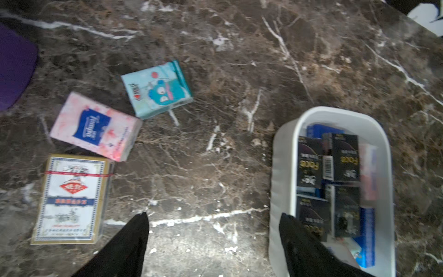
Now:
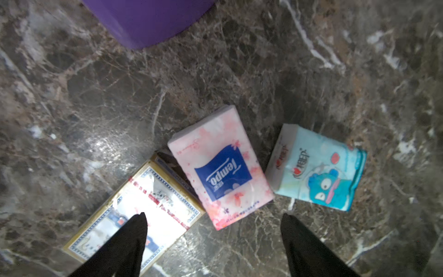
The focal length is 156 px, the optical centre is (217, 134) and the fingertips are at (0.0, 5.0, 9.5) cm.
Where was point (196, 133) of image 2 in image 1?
[59, 117]
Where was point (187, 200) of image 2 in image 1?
[87, 159]
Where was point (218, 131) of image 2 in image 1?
[70, 108]
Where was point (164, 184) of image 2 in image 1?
[68, 160]
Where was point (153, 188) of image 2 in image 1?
[63, 167]
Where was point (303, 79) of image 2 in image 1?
[121, 53]
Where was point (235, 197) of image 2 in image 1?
[109, 134]
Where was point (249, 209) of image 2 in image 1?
[125, 135]
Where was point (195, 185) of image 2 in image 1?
[82, 144]
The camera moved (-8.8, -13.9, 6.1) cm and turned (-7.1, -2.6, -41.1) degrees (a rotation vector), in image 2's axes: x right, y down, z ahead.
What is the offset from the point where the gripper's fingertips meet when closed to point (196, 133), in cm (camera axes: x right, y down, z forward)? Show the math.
Same point in image 1: (59, 117)
Lens distortion: small
Corrected for the turn = (59, 117) rotated by (7.1, 2.6, 41.1) degrees = (120, -1)
Shift in y = -1 - 133 = -134 px
Pixels from centre = -1 - 134 = -135 px
Depth = (focal length × move down - pixels from centre × move ahead) / shift = (156 × (-13.9) - (-135) × 6.1) / (-134) = (-2168.4 - (-823.5)) / (-134) = -1344.9 / (-134) = 10.0 cm
Right of the camera = (x - centre x) × depth / focal length = (196 - 217) × 10.0 / 156 = -1.3 cm
Down from the camera = (y - centre y) × depth / focal length = (133 - 134) × 10.0 / 156 = -0.1 cm
Offset = (right, down, depth) - fingertips = (-1.3, -0.1, 10.0) - (0.0, 5.0, 9.5) = (-1.3, -5.1, 0.5) cm
If I closed now, would that point be between the fingertips? no
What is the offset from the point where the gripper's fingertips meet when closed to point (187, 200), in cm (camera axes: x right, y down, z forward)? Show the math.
Same point in image 1: (87, 159)
Lens distortion: small
Corrected for the turn = (87, 159) rotated by (7.1, 2.6, 41.1) degrees = (117, 53)
Shift in y = 53 - 200 = -147 px
Pixels from centre = 53 - 134 = -81 px
Depth = (focal length × move down - pixels from centre × move ahead) / shift = (156 × (-13.9) - (-81) × 6.1) / (-147) = (-2168.4 - (-494.1)) / (-147) = -1674.3 / (-147) = 11.4 cm
Right of the camera ≈ -2.2 cm
Down from the camera ≈ 4.5 cm
Offset = (right, down, depth) - fingertips = (-2.2, 4.5, 11.4) - (0.0, 5.0, 9.5) = (-2.2, -0.5, 1.9) cm
If I closed now, would that point be between the fingertips? no
